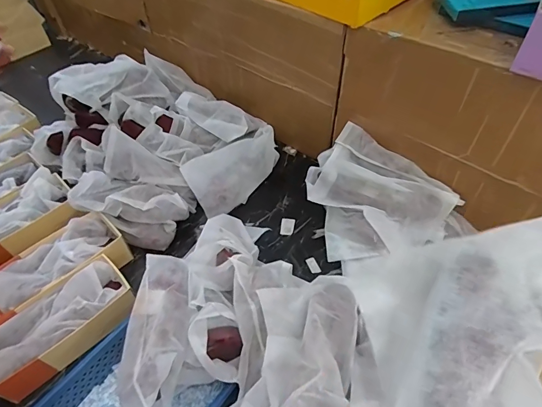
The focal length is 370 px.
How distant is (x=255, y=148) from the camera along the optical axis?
95.4 centimetres

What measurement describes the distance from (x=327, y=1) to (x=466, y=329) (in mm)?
673

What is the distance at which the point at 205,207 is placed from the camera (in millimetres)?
899

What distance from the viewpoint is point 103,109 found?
937 millimetres

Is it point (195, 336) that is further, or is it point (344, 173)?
point (344, 173)

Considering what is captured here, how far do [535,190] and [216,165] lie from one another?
668mm

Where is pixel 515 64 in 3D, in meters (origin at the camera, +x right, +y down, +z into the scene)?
(0.378, -0.216, 0.600)

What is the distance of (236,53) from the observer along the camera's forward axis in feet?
3.530

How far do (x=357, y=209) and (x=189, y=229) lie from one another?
16.24 inches

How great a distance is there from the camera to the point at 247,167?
0.944 meters

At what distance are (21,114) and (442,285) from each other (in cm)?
128.9

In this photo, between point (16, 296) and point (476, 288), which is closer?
point (476, 288)

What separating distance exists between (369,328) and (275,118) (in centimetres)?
87.5

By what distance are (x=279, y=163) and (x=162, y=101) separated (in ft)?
1.279

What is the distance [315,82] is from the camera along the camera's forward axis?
92.1cm

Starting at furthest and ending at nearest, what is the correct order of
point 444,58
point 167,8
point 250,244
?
1. point 167,8
2. point 250,244
3. point 444,58

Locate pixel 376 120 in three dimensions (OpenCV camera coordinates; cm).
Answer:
(24.2, -19.0, 86.7)

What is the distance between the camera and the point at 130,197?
845mm

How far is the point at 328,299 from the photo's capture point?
1.984ft

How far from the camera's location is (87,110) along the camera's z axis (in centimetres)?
93.7

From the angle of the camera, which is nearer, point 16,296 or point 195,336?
point 195,336

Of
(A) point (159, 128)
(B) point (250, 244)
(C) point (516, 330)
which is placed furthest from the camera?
(A) point (159, 128)

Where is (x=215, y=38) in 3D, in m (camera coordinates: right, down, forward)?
(-0.167, -0.496, 1.101)
